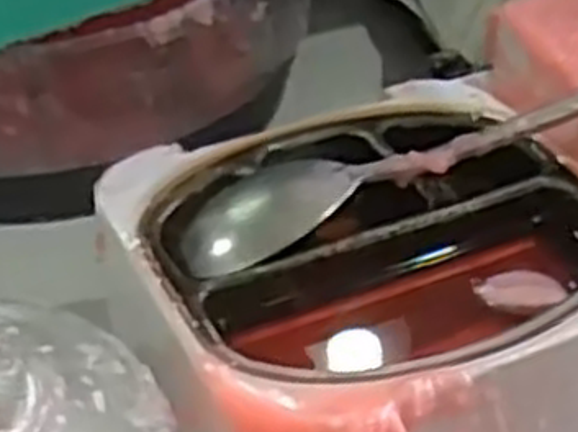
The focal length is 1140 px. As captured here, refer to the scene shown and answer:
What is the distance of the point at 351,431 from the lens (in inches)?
8.70

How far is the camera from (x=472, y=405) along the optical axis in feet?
0.784

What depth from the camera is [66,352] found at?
0.229 meters

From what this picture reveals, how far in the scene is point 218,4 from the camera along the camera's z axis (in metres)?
0.368

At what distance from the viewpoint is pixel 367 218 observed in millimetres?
307

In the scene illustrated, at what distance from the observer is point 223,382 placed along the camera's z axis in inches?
9.14

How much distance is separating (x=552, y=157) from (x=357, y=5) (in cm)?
20.8

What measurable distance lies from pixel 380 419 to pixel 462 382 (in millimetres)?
22

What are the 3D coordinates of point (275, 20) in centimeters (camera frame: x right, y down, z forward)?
(-0.4, -6.8, 39.8)

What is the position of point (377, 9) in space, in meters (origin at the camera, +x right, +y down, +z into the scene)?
(0.037, -0.087, 0.479)

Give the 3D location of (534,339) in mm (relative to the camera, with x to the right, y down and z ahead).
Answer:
(53, 27, 243)

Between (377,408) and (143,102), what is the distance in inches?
7.03

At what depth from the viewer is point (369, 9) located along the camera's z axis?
0.483 m

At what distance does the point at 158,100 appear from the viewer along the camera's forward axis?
0.376 m

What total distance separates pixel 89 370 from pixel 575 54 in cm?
16.6

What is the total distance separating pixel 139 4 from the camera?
354 mm
